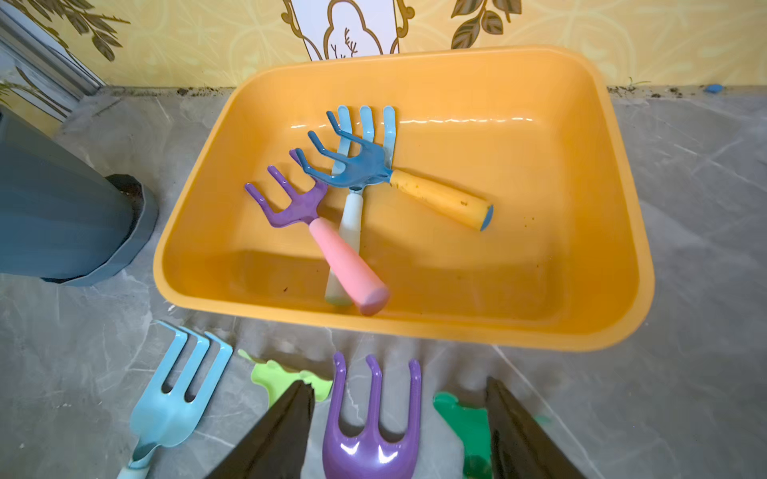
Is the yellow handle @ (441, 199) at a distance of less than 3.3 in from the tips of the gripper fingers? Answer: Nope
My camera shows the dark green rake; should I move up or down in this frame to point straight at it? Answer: Go down.
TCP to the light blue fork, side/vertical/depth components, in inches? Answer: Shift 1.2 in to the left, 2.4 in up and 10.6 in forward.
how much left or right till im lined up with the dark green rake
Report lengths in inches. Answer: I'd say 2.1 in to the right.
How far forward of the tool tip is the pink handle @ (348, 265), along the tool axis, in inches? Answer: Around 4.4 in forward.
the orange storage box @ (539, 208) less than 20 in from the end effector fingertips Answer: Yep
